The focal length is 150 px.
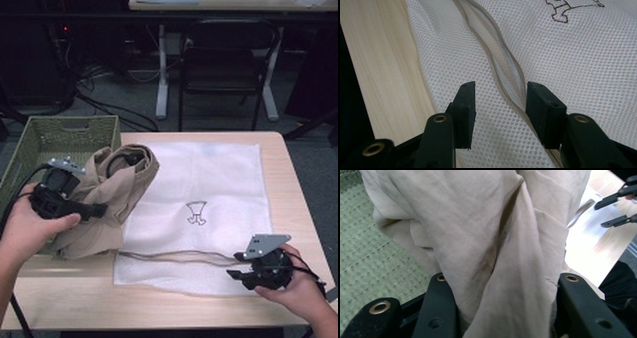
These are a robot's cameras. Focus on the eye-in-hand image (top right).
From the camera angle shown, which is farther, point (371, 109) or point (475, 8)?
point (475, 8)

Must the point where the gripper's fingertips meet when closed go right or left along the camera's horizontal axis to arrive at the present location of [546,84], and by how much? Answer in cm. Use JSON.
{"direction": "right", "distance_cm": 5.5}

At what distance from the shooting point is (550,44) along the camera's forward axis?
18.1 cm

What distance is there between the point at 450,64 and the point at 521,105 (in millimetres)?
89

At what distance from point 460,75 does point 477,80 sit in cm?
1.9

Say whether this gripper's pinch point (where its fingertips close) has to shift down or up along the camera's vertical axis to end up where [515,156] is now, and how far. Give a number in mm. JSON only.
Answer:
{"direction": "down", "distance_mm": 59}

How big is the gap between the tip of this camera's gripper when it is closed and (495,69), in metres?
0.063

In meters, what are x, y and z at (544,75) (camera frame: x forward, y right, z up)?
(0.172, 0.064, 0.010)

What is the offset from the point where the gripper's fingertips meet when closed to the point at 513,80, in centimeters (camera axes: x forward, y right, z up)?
(5.4, 1.9, 1.1)

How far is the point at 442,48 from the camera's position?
0.179m

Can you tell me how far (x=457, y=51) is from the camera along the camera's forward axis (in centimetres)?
17.9

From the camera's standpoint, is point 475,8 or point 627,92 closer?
point 627,92

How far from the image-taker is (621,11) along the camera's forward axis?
18.9cm

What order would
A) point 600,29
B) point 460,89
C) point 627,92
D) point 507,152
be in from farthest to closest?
point 600,29 > point 627,92 > point 507,152 > point 460,89

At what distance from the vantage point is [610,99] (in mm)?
160

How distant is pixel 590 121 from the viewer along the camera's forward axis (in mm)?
67

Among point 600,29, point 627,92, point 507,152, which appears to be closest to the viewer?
point 507,152

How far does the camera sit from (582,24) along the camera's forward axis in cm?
18.4

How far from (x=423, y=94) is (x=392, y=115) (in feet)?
0.115

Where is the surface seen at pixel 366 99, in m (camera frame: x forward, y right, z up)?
(0.158, -0.127, -0.017)

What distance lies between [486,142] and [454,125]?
7.7 centimetres

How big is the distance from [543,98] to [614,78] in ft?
0.464

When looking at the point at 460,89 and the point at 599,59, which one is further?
the point at 599,59

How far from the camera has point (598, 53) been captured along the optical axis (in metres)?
0.177

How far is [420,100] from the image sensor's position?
0.526 ft

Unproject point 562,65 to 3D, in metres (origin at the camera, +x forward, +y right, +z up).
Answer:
(0.176, 0.086, 0.021)
